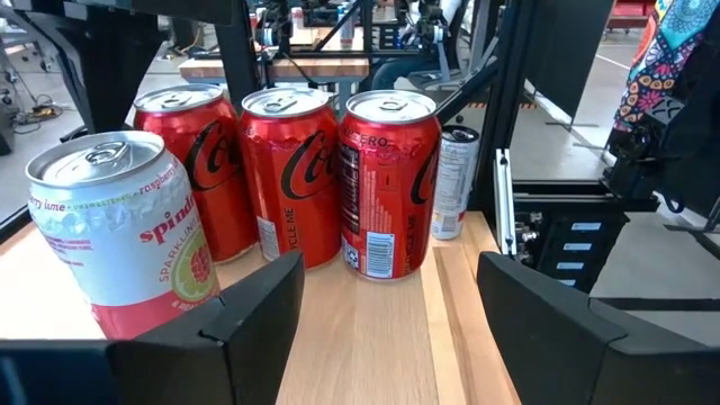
Query: Estimate the camera's range to the white-and-pink Spindrift can at (118, 225).
1) 156 millimetres
2) 849 millimetres
3) 482 millimetres
4) 274 millimetres
Result: 1)
Query: Out of the surface at (577, 80) and the surface at (698, 288), which is closer in?
1) the surface at (698, 288)
2) the surface at (577, 80)
Result: 1)
Query: Which is farther out, the surface at (262, 158) or the surface at (51, 239)?
1) the surface at (51, 239)
2) the surface at (262, 158)
Result: 2)
